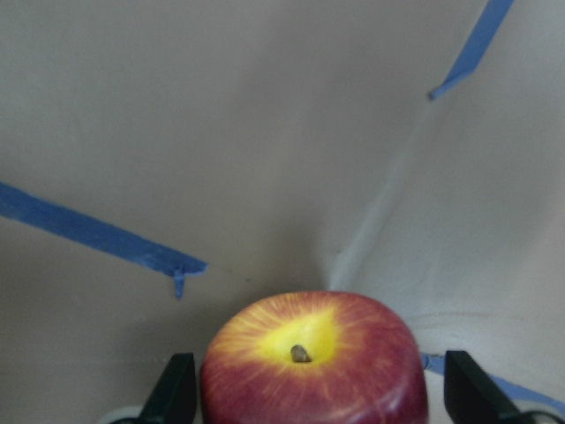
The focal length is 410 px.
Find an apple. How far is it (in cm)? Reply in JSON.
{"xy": [314, 367], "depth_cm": 12.1}
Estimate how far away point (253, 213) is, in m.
0.153
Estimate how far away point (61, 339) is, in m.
0.145
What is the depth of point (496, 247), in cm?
19.2
